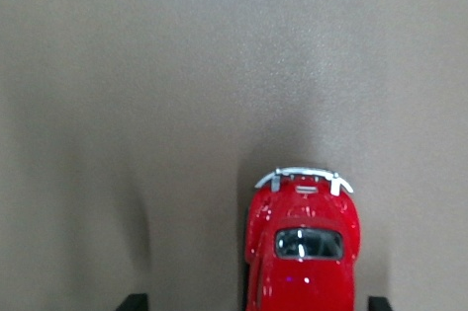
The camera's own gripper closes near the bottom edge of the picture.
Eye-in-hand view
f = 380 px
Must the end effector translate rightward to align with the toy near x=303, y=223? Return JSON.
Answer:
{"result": true}
